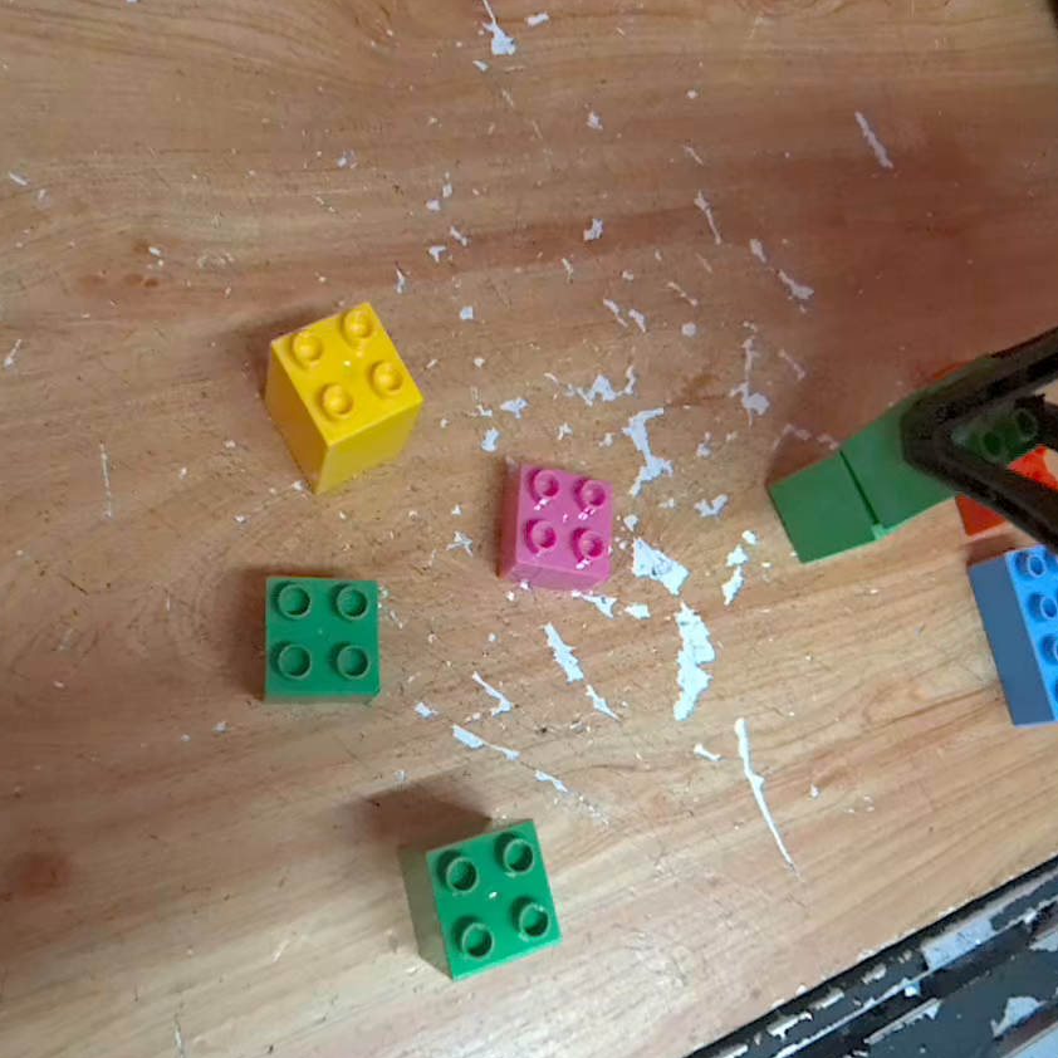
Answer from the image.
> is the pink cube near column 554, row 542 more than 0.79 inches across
Yes
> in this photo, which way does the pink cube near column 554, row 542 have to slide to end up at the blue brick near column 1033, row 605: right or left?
Right
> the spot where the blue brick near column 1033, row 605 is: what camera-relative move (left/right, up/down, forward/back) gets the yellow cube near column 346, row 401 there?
Right: 9.6 inches / down: 1.9 inches / forward: 3.6 inches
